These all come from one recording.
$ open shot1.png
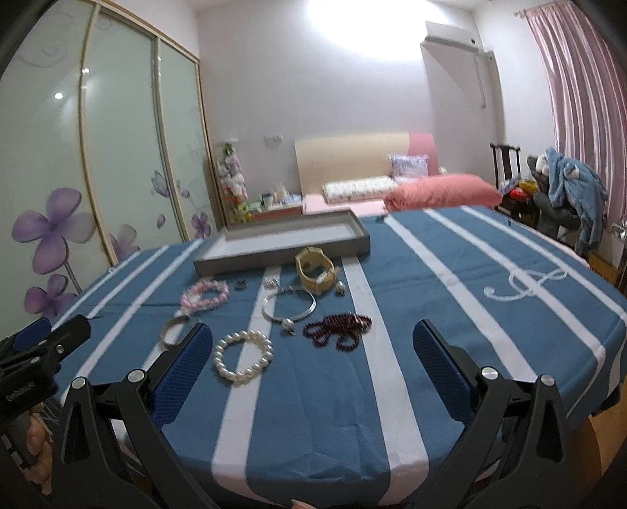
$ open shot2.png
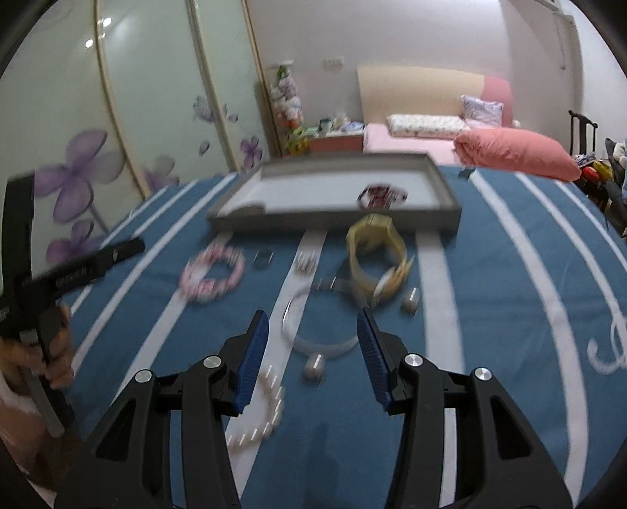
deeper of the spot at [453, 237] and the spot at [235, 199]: the spot at [235, 199]
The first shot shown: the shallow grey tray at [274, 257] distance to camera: 0.41 m
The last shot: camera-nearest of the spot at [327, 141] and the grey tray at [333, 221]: the grey tray at [333, 221]
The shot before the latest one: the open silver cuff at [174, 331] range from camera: 0.27 m
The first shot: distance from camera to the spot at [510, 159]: 1.85 m
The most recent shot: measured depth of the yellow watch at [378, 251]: 0.25 m
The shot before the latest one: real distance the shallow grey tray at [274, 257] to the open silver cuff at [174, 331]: 0.21 m
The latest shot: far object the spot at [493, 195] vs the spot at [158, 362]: the spot at [493, 195]
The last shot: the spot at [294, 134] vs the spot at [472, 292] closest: the spot at [472, 292]
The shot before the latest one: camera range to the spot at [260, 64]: 1.87 m
